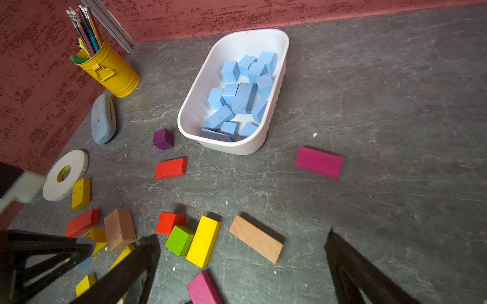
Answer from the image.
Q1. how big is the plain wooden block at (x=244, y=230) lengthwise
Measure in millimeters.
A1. Roughly 74mm at its longest.

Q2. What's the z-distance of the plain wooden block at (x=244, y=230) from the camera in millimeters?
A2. About 244mm.

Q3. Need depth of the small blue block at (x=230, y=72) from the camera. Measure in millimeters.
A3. 371mm or so.

